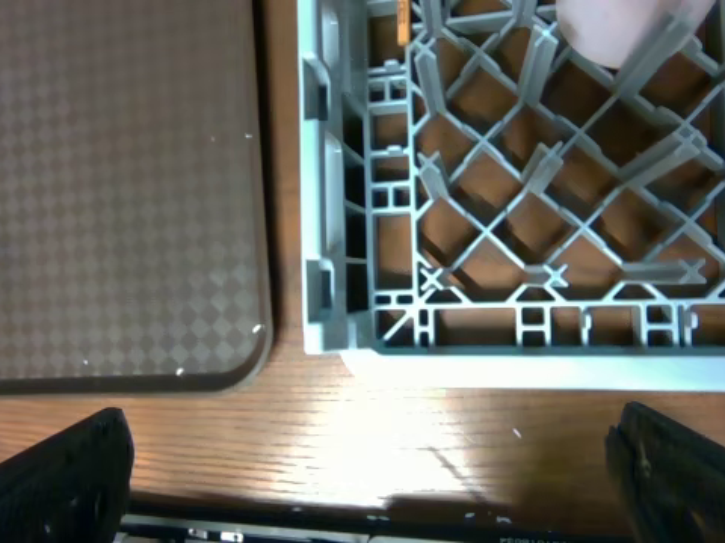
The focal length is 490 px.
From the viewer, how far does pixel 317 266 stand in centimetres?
23.7

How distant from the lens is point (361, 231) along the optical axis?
12.17 inches

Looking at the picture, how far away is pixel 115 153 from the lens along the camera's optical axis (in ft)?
1.198

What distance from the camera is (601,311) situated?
28.5 centimetres

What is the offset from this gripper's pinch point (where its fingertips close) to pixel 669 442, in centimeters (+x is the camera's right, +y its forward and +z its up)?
(4.8, -1.8, 0.7)

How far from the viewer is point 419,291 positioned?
30.3 centimetres

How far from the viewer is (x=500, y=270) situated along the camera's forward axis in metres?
0.298

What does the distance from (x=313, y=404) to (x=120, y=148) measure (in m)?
0.237

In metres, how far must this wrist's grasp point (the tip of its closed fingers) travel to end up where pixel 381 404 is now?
0.229

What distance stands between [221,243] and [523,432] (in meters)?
0.234

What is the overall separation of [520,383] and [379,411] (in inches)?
3.59

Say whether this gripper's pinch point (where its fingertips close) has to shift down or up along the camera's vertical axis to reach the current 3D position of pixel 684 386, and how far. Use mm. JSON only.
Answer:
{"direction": "down", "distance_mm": 28}

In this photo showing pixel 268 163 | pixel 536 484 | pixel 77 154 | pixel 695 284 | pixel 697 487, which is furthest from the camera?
pixel 77 154

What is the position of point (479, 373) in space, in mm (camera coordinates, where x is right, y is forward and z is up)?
(68, 287, -60)

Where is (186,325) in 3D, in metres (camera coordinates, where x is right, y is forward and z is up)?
(-0.126, 0.350, -0.038)

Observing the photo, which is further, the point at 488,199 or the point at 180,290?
the point at 180,290

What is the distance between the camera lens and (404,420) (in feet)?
1.032

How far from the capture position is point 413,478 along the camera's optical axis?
1.026 feet

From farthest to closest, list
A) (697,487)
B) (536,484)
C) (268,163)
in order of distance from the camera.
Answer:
1. (268,163)
2. (536,484)
3. (697,487)

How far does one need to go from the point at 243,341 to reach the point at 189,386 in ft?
0.170

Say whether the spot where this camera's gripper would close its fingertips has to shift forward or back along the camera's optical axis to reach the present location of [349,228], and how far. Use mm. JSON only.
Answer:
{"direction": "forward", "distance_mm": 196}

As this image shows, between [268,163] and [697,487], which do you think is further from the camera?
[268,163]

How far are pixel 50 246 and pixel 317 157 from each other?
0.875 ft

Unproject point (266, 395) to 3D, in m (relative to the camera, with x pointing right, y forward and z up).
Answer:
(-0.066, 0.336, -0.085)

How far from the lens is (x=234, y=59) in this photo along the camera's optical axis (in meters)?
0.344

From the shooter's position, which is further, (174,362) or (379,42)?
(174,362)

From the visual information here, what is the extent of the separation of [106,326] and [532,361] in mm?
301
